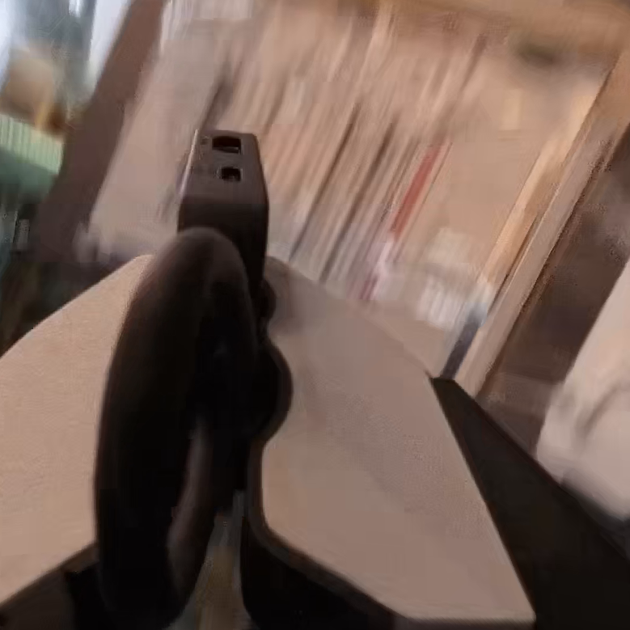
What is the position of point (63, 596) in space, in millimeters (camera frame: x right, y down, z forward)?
(-26, 29, 64)

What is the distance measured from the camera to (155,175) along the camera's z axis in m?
0.483

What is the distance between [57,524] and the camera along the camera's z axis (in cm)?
7.0

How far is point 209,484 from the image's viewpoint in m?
0.089

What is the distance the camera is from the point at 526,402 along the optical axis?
31.32 inches

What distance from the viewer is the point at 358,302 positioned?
0.446 meters

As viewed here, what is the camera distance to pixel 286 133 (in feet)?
1.519

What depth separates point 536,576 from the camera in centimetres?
7.3

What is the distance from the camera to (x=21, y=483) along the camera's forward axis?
0.074 metres

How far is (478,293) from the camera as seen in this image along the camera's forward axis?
1.390 ft
